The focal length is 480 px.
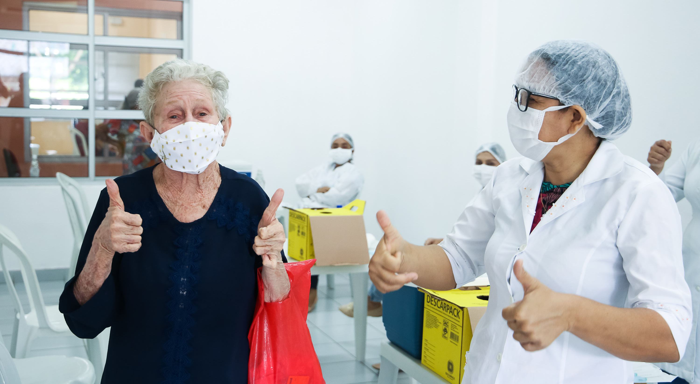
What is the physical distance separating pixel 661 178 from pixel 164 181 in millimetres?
2043

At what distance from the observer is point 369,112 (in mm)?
5617

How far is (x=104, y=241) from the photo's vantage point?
1.07 metres

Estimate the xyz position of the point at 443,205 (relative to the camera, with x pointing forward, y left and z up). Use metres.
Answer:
(3.96, -0.77, -0.11)

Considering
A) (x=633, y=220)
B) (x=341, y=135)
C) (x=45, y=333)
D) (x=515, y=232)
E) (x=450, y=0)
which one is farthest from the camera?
(x=341, y=135)

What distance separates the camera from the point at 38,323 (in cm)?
209

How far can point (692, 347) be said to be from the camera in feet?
5.81

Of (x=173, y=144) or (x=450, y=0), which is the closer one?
(x=173, y=144)

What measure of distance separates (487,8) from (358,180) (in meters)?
2.03

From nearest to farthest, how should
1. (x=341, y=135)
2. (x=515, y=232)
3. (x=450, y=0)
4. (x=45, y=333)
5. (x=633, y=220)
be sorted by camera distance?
(x=633, y=220) < (x=515, y=232) < (x=45, y=333) < (x=450, y=0) < (x=341, y=135)

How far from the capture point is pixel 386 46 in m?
5.16

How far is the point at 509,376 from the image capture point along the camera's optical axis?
1.03 metres

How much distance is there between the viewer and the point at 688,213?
2.12m

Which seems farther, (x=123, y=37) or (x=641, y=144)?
(x=123, y=37)

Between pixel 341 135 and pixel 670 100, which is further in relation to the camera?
pixel 341 135

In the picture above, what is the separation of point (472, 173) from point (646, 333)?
2.45 meters

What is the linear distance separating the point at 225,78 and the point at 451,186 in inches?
110

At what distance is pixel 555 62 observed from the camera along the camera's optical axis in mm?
1047

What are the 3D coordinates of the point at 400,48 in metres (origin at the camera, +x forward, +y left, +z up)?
(4.85, -0.51, 1.45)

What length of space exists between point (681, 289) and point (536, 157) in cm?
39

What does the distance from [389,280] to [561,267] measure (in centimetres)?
35

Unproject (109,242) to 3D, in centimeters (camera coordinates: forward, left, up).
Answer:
(106, 53, -11)

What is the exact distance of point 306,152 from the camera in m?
5.75
